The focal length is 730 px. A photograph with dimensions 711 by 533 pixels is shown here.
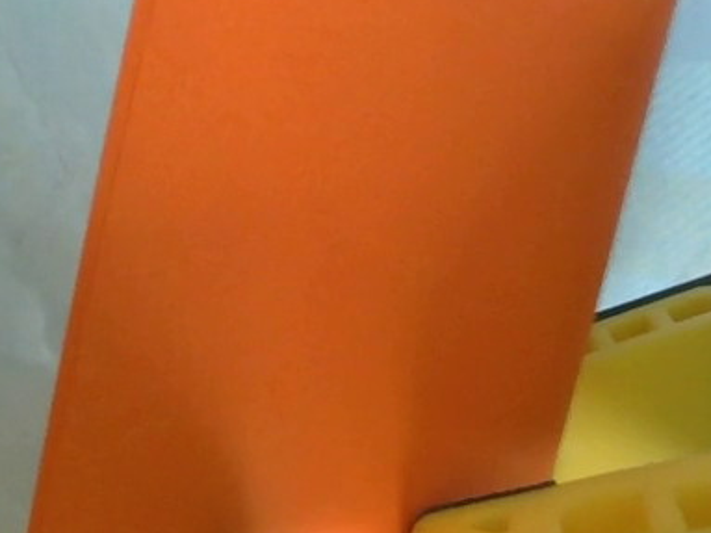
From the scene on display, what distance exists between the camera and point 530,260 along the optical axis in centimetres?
11.4

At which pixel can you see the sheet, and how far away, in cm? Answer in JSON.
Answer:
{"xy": [361, 223], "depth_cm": 9.3}

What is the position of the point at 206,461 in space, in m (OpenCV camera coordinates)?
(-0.017, 0.023, 0.084)

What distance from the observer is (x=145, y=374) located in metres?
0.075

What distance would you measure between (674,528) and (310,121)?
0.206 feet

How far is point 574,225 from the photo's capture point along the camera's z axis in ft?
0.388

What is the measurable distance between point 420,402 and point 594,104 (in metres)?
0.051

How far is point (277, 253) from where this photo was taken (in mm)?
85

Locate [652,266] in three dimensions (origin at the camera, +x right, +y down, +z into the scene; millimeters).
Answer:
(86, 0, 227)

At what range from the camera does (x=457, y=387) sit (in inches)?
4.34

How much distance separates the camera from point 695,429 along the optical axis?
142 mm

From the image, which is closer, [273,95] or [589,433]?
[273,95]

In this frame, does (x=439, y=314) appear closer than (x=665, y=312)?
Yes

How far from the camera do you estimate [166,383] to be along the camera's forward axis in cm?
7.7

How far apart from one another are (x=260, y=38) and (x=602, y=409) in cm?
10.0

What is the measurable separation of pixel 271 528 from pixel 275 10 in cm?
6.3

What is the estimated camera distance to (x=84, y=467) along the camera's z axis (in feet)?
0.234

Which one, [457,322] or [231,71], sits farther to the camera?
[457,322]
